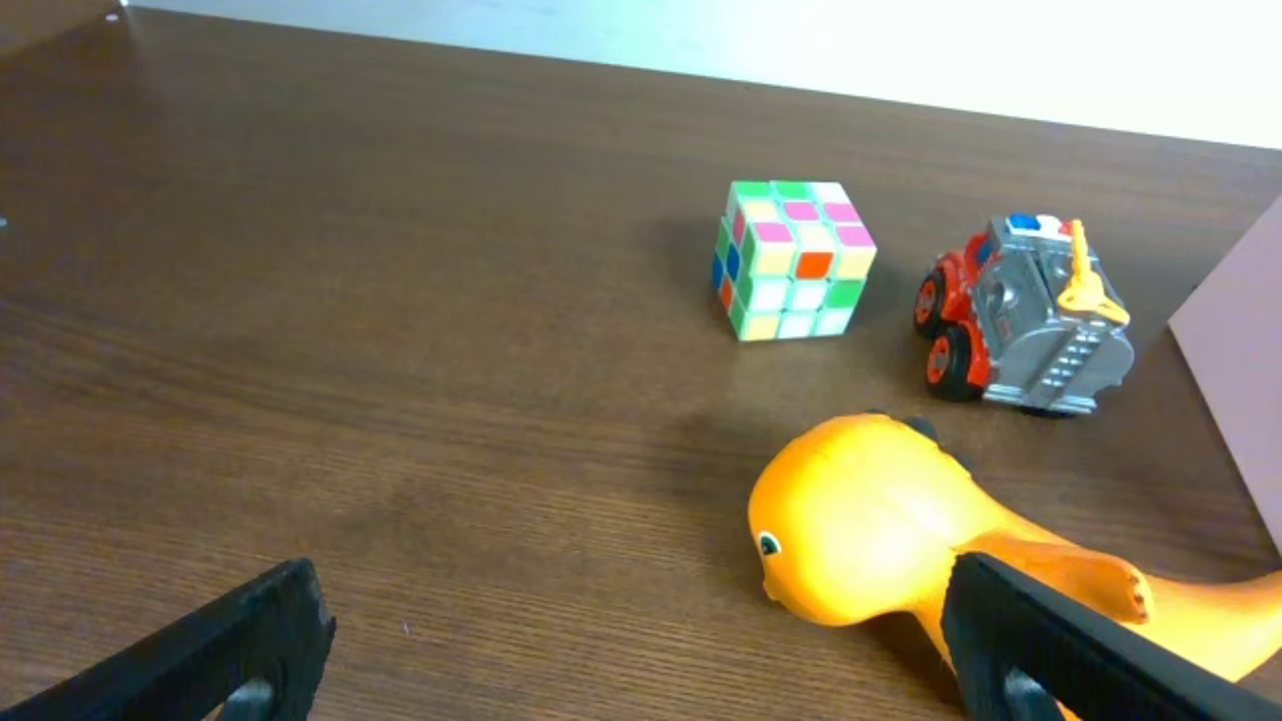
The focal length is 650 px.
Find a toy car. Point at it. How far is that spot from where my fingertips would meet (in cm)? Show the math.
Where the fingertips would meet: pixel (637, 592), depth ≈ 9.5 cm
Toy car: pixel (1022, 317), depth ≈ 26.2 cm
Ahead = object depth − fingertip depth = 26.2 − 9.5 = 16.7 cm
Right of the fingertips ≈ 15.4 cm
Down from the fingertips ≈ -5.2 cm
Total distance = √(ahead² + right² + down²) = √(16.7² + 15.4² + (-5.2)²) = 23.3 cm
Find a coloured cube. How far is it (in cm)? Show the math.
Pixel: (794, 241)
Opposite edges: (794, 181), (794, 337)
Span in pixels = 337 − 181 = 156 px
Physical span ≈ 7.6 cm
Depth = focal length × physical span / span in pixels = 650 × 7.6 / 156 = 31.7 cm
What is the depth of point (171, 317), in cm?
30.7
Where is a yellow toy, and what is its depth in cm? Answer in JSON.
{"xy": [870, 509], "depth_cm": 19.2}
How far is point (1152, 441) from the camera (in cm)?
29.2
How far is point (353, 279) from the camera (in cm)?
33.5
